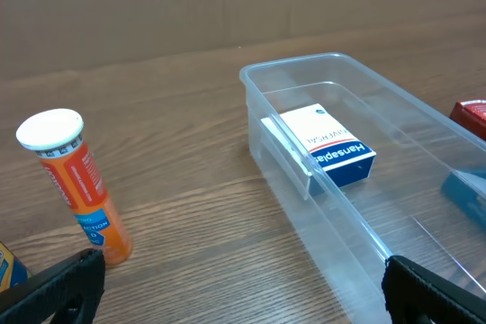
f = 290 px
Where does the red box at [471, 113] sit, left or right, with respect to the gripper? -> Right
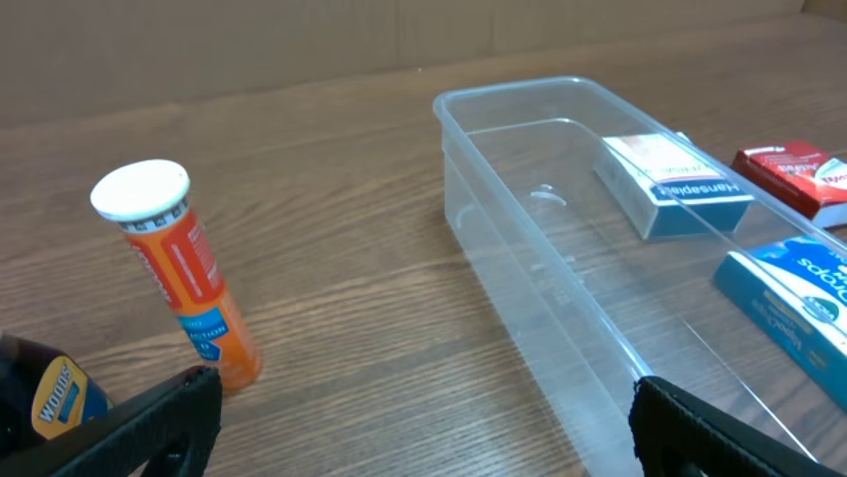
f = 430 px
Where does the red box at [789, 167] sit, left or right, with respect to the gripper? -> Right
